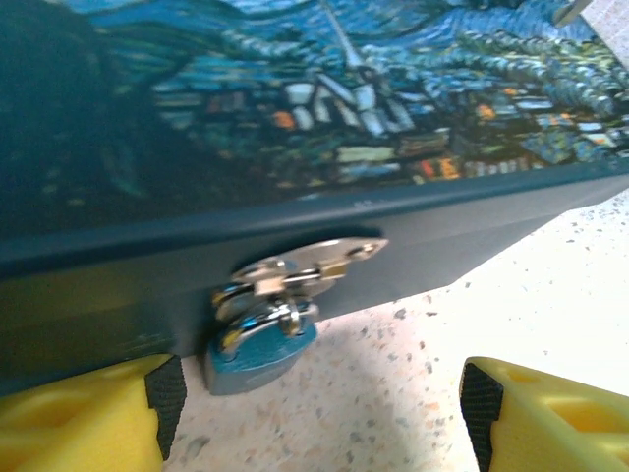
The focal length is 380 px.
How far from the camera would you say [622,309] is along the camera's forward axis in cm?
15.6

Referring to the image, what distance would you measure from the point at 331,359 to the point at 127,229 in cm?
8.1

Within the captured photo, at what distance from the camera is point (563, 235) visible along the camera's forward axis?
167 millimetres

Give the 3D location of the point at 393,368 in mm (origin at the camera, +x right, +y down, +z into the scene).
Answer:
(24, 40, 116)

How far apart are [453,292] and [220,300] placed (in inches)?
3.74

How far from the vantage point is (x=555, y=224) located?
0.556 ft

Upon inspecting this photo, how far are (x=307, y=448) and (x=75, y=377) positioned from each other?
5.8 centimetres

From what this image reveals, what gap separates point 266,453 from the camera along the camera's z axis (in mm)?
96

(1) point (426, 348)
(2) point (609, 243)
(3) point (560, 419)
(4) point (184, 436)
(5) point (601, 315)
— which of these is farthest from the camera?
(2) point (609, 243)

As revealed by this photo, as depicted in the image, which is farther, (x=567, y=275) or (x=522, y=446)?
(x=567, y=275)

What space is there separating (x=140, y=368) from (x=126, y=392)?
0.01 meters

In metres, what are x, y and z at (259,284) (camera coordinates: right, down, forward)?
(-0.009, 0.008, 0.066)

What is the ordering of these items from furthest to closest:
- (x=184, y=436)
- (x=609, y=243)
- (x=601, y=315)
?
(x=609, y=243)
(x=601, y=315)
(x=184, y=436)

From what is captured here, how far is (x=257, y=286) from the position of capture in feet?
0.22

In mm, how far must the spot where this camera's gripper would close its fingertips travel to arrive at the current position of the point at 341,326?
26

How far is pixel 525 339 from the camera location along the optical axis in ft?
0.44

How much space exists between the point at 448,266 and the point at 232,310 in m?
0.07

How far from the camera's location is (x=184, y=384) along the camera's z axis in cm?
9.5

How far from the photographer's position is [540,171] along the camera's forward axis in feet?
0.21

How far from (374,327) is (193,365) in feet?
0.18

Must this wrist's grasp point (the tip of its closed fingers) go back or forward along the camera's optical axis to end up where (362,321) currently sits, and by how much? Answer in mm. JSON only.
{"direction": "forward", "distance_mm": 28}

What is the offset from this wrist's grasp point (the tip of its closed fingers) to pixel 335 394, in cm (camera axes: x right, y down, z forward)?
(0.5, 1.1, 1.5)

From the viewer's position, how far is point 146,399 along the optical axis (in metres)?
0.08

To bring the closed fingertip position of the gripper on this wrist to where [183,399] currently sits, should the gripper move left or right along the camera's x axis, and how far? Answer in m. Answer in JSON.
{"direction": "left", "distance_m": 0.034}

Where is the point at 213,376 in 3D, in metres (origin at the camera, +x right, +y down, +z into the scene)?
(-0.023, 0.032, 0.087)

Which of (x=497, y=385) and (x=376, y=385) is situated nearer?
(x=497, y=385)

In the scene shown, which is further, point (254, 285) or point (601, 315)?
point (601, 315)
